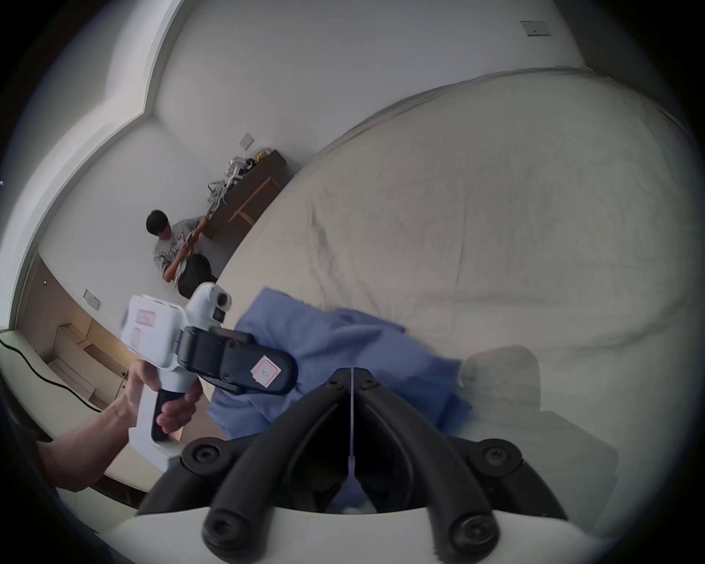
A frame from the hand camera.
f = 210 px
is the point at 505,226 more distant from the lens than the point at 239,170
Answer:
No.
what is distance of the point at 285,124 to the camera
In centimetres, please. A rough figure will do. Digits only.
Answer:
119
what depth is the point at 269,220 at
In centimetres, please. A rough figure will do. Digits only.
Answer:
76
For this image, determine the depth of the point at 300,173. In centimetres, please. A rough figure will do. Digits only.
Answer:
112
